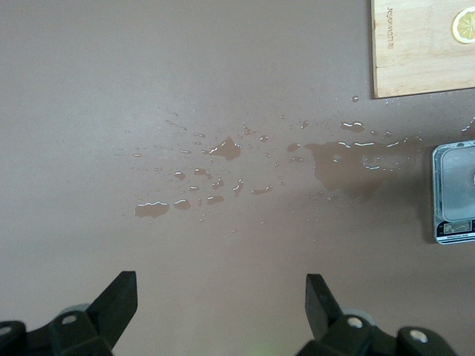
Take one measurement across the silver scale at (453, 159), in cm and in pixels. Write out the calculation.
Real span ≈ 20.2 cm
Edge pixels: (453, 143), (453, 242)
Apparent span = 242 − 143 = 99 px
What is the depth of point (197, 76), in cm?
54.9
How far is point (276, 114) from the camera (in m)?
0.559
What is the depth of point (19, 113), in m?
0.568
